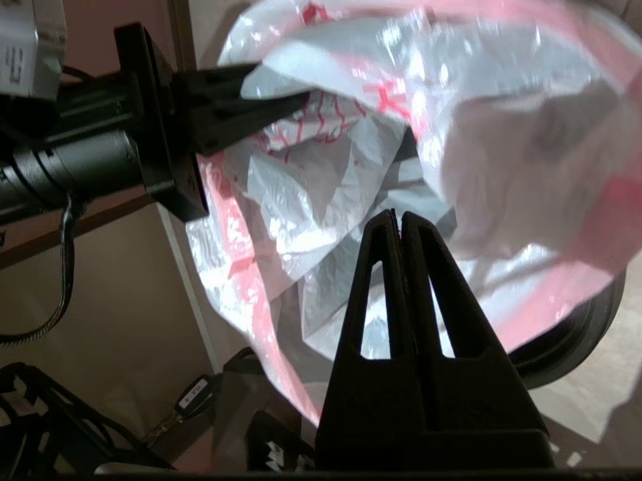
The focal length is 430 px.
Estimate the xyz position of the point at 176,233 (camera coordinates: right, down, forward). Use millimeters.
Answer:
(-347, -17, 1090)

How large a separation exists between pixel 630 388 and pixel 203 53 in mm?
800

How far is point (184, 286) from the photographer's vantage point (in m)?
1.196

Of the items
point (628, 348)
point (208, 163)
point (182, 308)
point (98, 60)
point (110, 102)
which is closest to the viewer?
point (110, 102)

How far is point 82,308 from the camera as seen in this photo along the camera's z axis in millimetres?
1026

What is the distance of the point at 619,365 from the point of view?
1.677 feet

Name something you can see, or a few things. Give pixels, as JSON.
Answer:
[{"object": "new bag", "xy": [503, 153]}, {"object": "black bin", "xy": [578, 334]}]

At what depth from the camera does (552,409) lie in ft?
2.007

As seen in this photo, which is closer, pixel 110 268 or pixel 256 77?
pixel 256 77

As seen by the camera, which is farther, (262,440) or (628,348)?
(262,440)

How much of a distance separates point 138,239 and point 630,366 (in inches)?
39.30

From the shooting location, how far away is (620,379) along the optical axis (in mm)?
519

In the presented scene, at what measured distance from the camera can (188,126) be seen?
28.7 centimetres

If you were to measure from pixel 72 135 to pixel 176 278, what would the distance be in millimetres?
953

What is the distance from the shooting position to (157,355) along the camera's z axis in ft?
3.966

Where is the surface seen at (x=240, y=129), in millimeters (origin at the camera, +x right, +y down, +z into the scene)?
(-52, -74, 292)

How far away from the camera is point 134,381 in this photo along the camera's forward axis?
1185 mm

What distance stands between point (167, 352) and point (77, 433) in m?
0.720
